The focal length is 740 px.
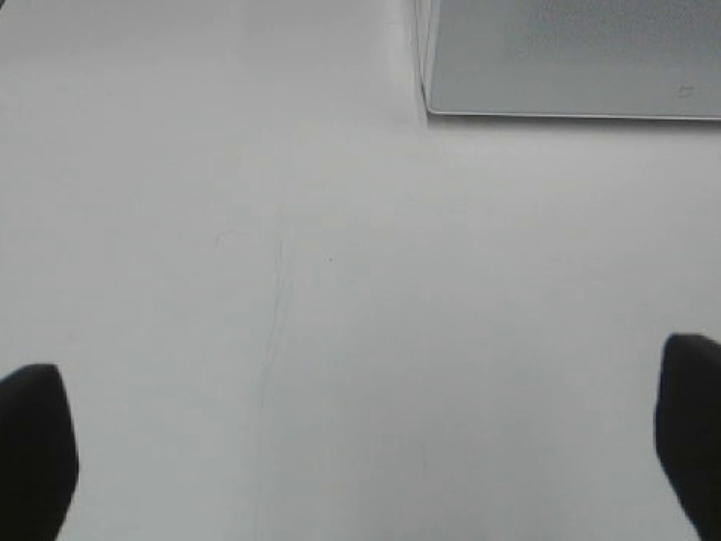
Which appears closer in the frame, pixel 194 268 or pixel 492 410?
pixel 492 410

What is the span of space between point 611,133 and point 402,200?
16.5cm

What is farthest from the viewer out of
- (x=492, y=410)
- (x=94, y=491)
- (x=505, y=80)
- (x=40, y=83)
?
(x=40, y=83)

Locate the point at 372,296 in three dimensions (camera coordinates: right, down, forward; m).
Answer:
(0.007, 0.015, 0.437)

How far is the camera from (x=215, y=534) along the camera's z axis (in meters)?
0.353

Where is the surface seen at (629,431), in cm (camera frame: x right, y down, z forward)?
(13.8, 8.2, 38.9)

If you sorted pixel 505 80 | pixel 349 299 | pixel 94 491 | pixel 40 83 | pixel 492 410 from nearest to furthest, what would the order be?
pixel 94 491 < pixel 492 410 < pixel 349 299 < pixel 505 80 < pixel 40 83

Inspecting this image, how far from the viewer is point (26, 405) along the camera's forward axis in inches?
4.24

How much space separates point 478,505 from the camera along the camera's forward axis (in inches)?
14.31

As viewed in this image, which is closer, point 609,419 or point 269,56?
point 609,419

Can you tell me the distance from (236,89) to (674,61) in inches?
12.08

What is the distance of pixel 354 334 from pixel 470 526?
0.386 feet

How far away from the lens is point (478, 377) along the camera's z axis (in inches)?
16.00

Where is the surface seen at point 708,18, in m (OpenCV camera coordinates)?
(0.217, -0.157, 0.459)

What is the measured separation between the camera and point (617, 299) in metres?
0.440

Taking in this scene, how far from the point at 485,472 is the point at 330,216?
0.185 metres

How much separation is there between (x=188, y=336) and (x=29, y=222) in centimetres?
13.6

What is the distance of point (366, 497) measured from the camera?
14.35 inches

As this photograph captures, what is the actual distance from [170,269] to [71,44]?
0.816 feet

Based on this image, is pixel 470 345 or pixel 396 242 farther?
pixel 396 242

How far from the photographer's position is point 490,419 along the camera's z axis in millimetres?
391

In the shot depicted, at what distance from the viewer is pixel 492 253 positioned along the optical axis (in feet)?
1.507

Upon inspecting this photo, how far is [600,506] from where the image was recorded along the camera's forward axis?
0.364 metres
